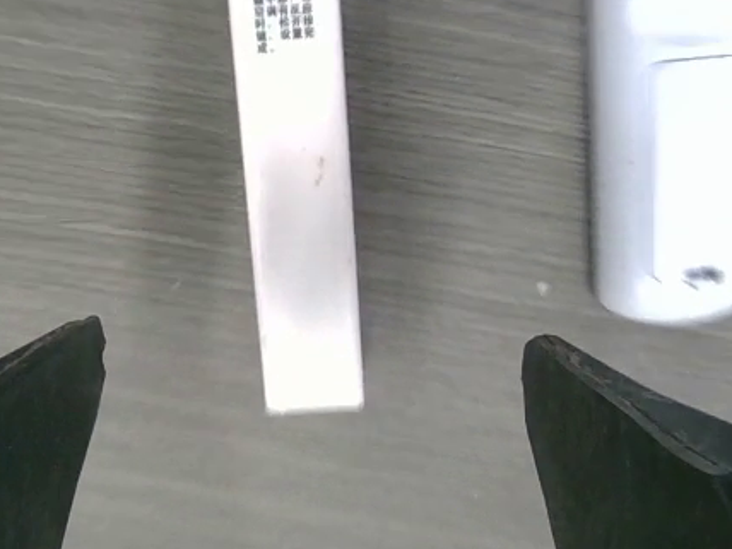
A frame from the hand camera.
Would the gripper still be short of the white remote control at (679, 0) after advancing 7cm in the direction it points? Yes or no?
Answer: yes
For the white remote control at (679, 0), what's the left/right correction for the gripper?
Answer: right 9.5cm
